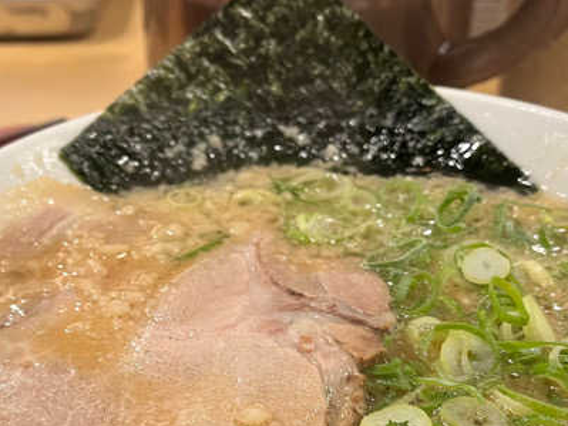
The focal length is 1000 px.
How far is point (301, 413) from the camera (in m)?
0.20
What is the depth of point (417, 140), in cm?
27.6
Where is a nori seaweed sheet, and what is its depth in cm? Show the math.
Pixel: (284, 100)
Endpoints: (61, 151), (510, 160)
Apparent size = √((510 − 61)² + (160 − 151)²) = 449 px
Real size ≈ 12.6 cm
Depth = focal length × real size / apparent size = 1000 × 12.6 / 449 = 28.1 cm
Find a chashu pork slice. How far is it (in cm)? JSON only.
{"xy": [192, 388], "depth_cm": 20.7}
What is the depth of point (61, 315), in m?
0.23
